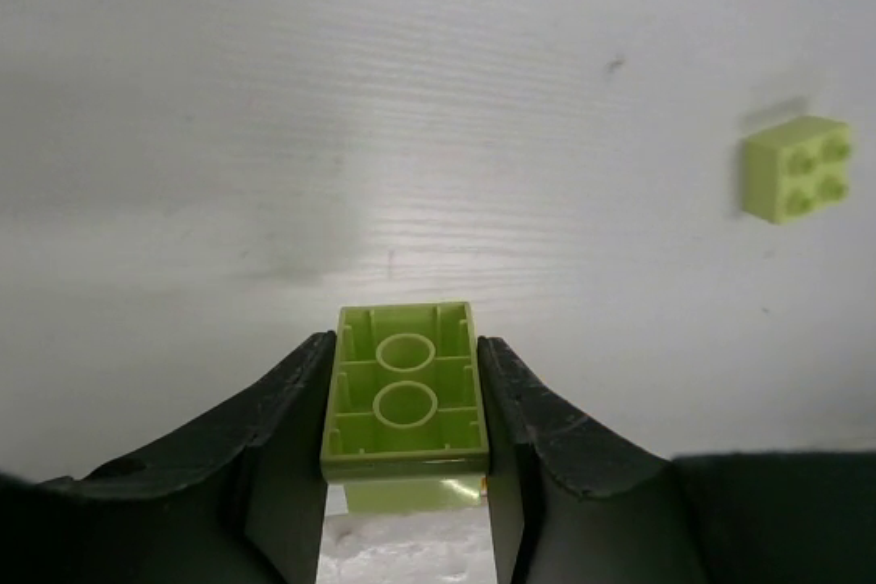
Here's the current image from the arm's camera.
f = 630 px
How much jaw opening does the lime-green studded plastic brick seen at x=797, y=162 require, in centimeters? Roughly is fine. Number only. 4
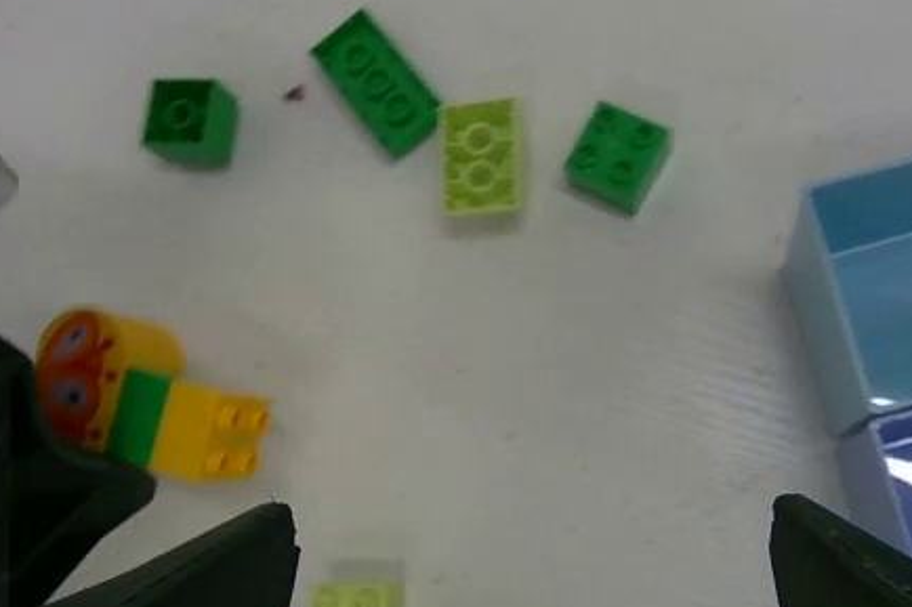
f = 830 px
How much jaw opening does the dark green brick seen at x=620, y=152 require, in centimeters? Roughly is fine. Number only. 3
